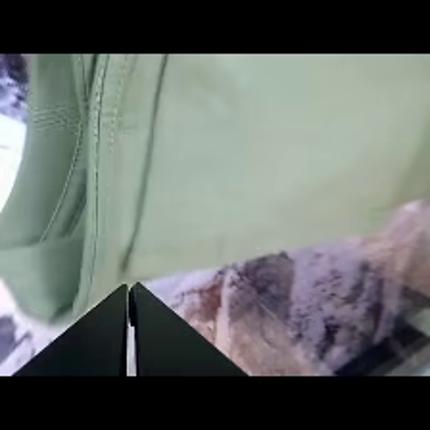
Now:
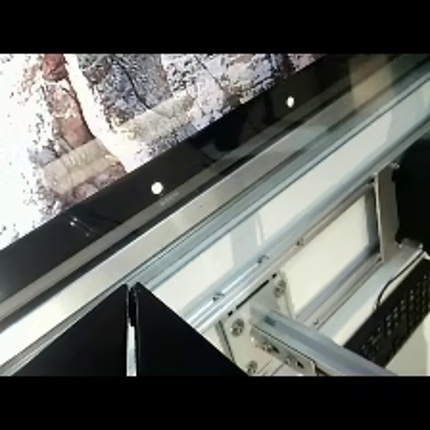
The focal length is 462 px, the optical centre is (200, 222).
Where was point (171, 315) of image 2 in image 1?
on the gripper
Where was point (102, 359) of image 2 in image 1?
on the gripper
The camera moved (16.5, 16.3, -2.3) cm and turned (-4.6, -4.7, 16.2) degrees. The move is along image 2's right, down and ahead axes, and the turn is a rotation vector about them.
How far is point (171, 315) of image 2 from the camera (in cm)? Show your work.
Same point in image 1: it moves with the camera, so can't triangulate
Depth by eye ≈ 13.3 cm
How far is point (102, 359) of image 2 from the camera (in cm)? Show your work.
Same point in image 1: it moves with the camera, so can't triangulate
Depth by eye ≈ 10.7 cm
